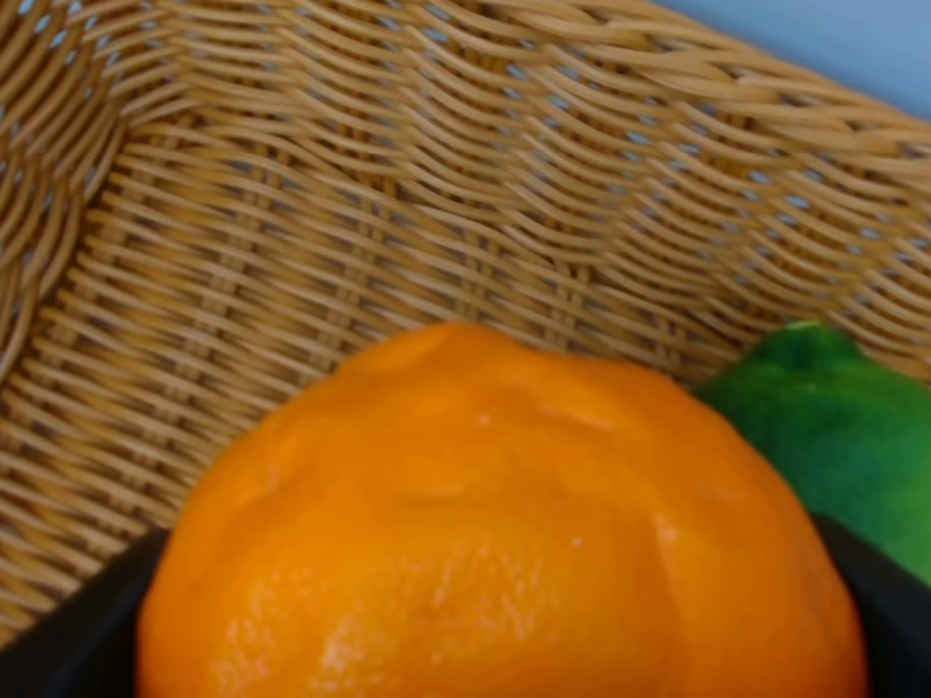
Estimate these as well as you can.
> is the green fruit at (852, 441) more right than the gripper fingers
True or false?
True.
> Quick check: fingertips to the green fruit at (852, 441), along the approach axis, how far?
4.1 cm.
